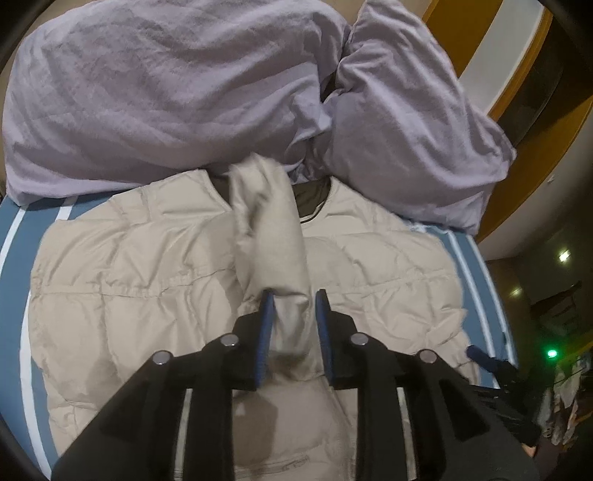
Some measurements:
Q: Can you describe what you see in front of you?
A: My black gripper fingers are at a raised fold of a beige quilted jacket, which is spread over a blue surface with white stripes. Two plain lilac pillows lie behind it. To the right are curved wood-coloured panels and a darker area with a small green light.
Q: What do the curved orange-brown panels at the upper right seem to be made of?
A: They look like they are made of wood or a wood-effect material.
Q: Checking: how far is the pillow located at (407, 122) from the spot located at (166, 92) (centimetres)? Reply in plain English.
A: I get 33.8 cm.
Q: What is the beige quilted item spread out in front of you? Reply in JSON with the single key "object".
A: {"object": "jacket"}
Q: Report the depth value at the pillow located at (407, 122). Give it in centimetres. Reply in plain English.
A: Its depth is about 28.6 cm.
